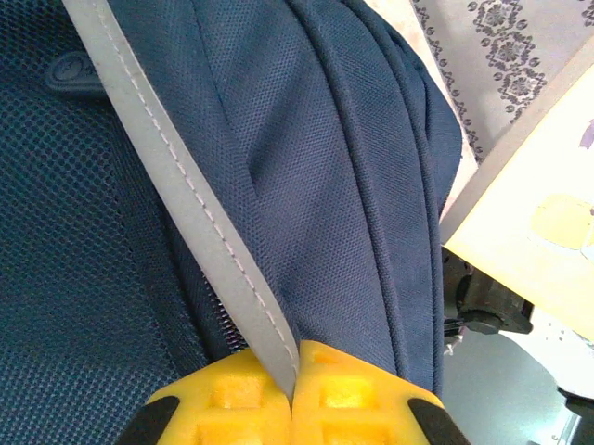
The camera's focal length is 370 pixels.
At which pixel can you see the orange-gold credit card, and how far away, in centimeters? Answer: I can't see the orange-gold credit card here.
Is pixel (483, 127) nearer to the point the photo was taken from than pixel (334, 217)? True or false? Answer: False
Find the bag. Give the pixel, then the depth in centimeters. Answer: (324, 185), 10 centimeters
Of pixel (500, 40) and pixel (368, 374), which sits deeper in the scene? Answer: Pixel (500, 40)
